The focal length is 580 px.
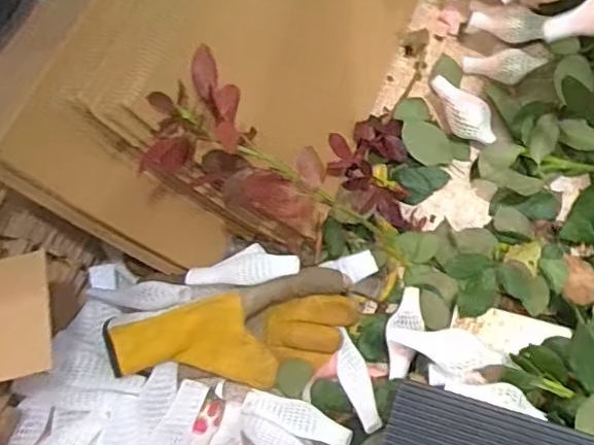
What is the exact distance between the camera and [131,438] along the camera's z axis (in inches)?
19.50

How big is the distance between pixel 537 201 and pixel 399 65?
20.7cm

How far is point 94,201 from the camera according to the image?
464mm

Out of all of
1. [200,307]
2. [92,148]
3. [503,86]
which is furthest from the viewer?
[503,86]

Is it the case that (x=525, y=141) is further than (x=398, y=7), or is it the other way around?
(x=398, y=7)

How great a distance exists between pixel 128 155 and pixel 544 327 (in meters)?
0.344

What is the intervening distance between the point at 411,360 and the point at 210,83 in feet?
0.872

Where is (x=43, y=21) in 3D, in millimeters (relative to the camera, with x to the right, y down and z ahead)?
(-149, -123, 385)

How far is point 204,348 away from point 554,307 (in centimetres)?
28.8

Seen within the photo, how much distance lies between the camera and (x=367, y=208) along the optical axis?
1.710 ft

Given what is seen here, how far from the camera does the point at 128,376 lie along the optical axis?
1.632 ft

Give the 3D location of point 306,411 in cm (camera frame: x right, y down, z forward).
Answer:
(1.1, 15.3, 48.5)

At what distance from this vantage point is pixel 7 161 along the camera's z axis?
1.261ft

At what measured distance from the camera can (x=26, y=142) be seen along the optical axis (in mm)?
382

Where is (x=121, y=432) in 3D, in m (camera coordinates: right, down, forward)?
(-0.131, 0.164, 0.498)

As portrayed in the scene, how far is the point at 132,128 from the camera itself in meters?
0.414

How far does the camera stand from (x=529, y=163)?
0.505m

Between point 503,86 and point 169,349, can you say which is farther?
point 503,86

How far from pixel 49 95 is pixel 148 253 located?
0.621 feet

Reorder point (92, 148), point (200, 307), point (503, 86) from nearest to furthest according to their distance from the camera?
1. point (92, 148)
2. point (200, 307)
3. point (503, 86)

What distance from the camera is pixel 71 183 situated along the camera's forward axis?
0.437 m

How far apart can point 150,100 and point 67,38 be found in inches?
2.30

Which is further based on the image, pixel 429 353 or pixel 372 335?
pixel 372 335
